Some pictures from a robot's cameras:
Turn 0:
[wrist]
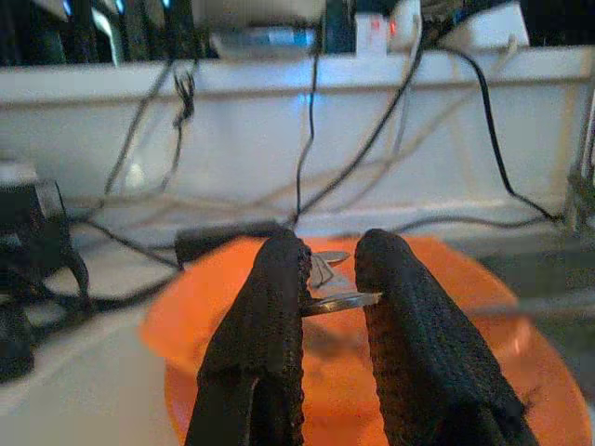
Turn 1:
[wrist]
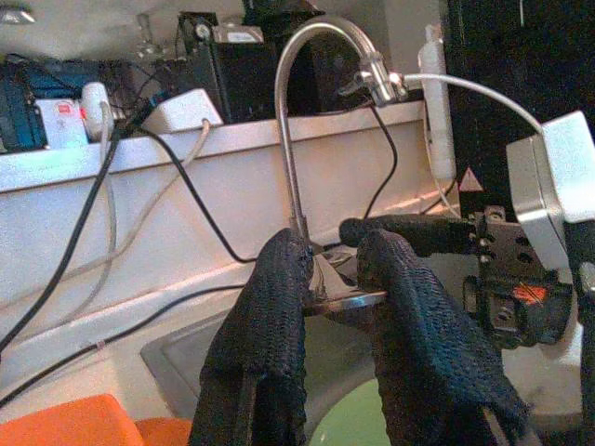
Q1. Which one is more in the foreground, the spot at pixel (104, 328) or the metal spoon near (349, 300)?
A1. metal spoon near (349, 300)

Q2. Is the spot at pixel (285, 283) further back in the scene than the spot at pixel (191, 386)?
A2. no

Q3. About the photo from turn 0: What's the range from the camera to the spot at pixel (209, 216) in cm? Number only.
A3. 50

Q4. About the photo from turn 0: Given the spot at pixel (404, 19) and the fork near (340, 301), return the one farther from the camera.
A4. spot at pixel (404, 19)

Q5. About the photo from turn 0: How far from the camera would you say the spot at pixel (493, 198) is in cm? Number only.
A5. 55

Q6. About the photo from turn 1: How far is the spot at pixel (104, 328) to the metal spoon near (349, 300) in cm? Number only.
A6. 48

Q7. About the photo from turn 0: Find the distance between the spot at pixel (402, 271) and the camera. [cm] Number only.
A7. 8

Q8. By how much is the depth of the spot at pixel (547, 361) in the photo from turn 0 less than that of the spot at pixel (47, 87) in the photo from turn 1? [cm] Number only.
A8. 25

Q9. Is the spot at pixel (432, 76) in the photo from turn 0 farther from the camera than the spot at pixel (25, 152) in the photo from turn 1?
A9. yes

